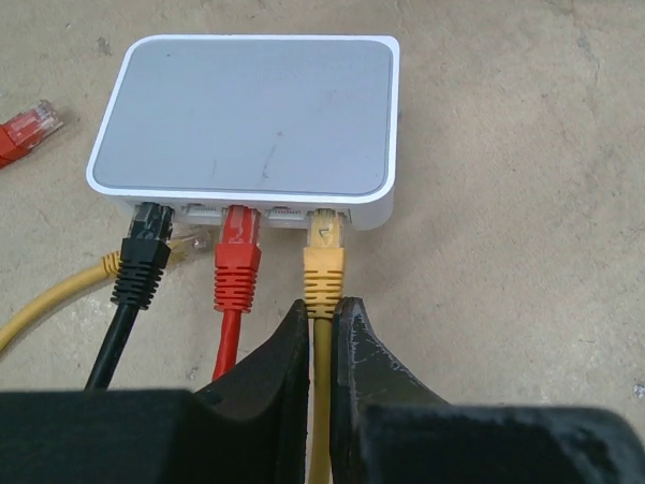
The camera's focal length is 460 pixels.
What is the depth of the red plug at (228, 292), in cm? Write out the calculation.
Actual size ≈ 1.2 cm
Opposite edges: (214, 292), (253, 293)
Apparent size = sqrt((253 - 214)^2 + (293 - 292)^2) = 39 px
Depth = focal length * actual size / apparent size = 460 * 1.2 / 39 = 14.2 cm
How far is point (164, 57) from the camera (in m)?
0.165
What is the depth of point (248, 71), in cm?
16.1
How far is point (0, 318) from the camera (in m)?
0.192
